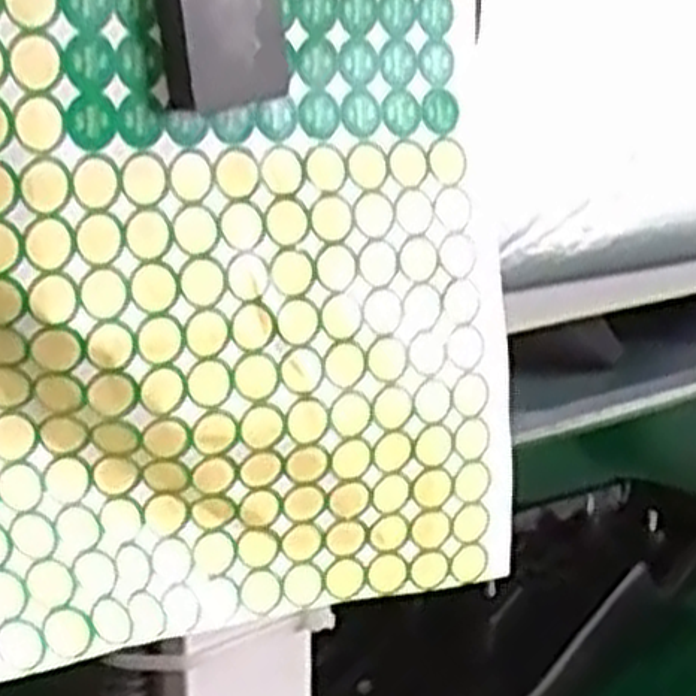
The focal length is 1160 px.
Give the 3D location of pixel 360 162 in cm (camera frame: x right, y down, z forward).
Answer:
(0.3, -4.4, 27.9)

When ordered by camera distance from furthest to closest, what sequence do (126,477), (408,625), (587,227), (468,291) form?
(408,625), (587,227), (468,291), (126,477)

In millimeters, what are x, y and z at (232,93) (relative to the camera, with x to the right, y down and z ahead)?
(-25, -54, 252)

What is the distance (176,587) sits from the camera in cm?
27.0

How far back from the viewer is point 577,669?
614 millimetres

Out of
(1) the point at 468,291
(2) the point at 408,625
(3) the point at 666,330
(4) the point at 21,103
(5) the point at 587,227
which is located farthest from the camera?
(3) the point at 666,330

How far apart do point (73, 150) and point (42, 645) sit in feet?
0.335

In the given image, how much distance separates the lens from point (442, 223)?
0.951 ft

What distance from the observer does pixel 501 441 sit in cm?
30.1

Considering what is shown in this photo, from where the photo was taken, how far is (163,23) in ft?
0.786

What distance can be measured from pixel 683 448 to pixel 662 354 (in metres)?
0.217

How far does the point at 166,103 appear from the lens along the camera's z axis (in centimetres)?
24.9

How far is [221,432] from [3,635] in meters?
0.066

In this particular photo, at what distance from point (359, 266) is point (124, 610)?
0.317 feet

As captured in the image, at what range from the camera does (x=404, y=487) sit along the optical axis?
0.290 m

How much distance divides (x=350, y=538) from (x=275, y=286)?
6.9 centimetres

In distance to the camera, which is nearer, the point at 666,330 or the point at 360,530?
the point at 360,530

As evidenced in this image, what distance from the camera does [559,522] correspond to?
885mm

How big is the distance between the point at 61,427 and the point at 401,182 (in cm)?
9.9

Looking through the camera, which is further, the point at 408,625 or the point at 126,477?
the point at 408,625

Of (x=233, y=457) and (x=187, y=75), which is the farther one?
(x=233, y=457)

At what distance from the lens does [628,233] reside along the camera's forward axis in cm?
38.3

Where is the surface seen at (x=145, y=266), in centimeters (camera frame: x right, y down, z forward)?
(-4.3, -1.7, 25.1)
